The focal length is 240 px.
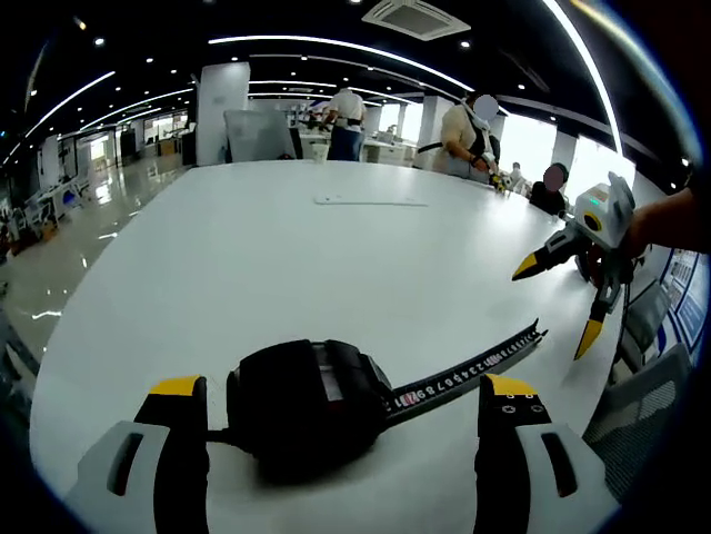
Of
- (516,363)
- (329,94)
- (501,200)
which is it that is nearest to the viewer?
(516,363)

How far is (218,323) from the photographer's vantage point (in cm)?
20.4

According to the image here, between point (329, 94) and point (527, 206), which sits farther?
point (329, 94)

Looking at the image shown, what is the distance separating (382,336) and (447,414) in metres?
0.099

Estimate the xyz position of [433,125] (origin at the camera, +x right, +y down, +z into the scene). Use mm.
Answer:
(2069, -3642, 4817)

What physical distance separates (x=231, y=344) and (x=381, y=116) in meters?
6.854

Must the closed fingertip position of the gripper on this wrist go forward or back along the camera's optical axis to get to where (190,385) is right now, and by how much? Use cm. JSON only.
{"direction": "back", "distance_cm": 3.7}

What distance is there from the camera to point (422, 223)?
498 millimetres

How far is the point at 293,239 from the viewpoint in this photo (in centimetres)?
36.0

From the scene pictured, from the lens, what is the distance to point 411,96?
16.339ft

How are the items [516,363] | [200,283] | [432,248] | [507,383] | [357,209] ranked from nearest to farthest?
[507,383], [516,363], [200,283], [432,248], [357,209]

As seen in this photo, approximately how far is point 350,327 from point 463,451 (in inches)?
6.31

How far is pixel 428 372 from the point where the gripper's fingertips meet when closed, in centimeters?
10.9

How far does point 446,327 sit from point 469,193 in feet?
3.163

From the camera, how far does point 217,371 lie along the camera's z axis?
162mm

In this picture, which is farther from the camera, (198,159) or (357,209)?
(198,159)

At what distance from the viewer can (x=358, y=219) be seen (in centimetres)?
46.0

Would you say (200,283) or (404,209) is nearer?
(200,283)

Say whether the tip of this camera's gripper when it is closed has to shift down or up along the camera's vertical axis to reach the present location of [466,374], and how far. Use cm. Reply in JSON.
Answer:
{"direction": "down", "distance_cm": 3.3}

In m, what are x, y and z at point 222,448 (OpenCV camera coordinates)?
(-0.088, 0.121, 0.108)

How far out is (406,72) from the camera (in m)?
3.539

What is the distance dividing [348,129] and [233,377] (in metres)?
2.635

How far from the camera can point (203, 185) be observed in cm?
59.1

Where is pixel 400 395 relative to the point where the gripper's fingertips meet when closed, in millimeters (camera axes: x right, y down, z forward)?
(34, 35, 42)

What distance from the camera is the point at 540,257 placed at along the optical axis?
234mm

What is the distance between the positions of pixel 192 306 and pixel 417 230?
0.410 m

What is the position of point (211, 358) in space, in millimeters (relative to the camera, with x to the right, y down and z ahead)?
(-122, 77, 170)
